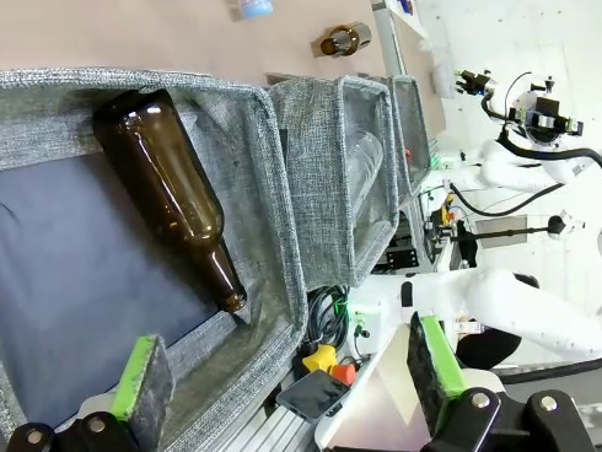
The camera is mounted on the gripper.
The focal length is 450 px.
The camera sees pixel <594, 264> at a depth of 2.965 metres.
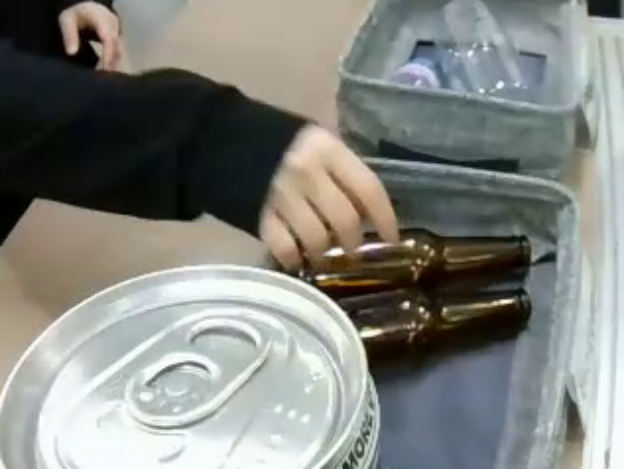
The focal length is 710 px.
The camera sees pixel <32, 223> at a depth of 0.735 metres.
